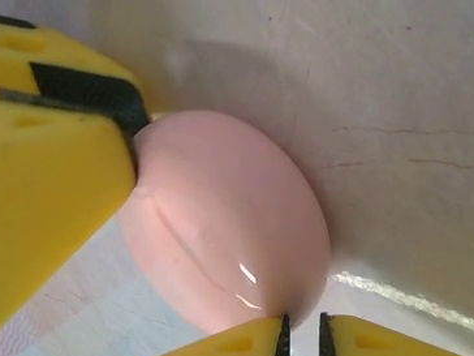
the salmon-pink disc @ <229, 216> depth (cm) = 9.0
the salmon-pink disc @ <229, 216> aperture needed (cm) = 4.8
